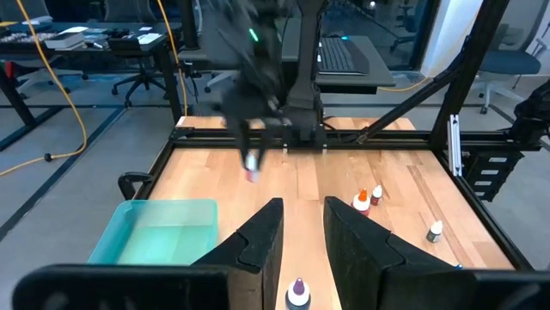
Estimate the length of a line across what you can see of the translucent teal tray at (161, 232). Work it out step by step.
Real size ≈ 19.3 cm
Edge pixels: (103, 232), (217, 232)
Size in the image = 217 - 103 = 114 px
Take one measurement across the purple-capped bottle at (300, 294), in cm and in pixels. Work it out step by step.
Real size ≈ 3.0 cm
Edge pixels: (286, 294), (309, 294)
Size in the image = 309 - 286 = 23 px
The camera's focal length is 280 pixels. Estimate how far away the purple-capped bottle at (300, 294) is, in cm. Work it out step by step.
Depth = focal length · real size / size in the image = 280 · 3.0 / 23 = 36.5 cm
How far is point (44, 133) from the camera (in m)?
2.39
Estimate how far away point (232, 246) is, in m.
0.07
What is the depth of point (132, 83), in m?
3.22
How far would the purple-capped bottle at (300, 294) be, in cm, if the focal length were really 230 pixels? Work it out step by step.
Depth = focal length · real size / size in the image = 230 · 3.0 / 23 = 30.0 cm
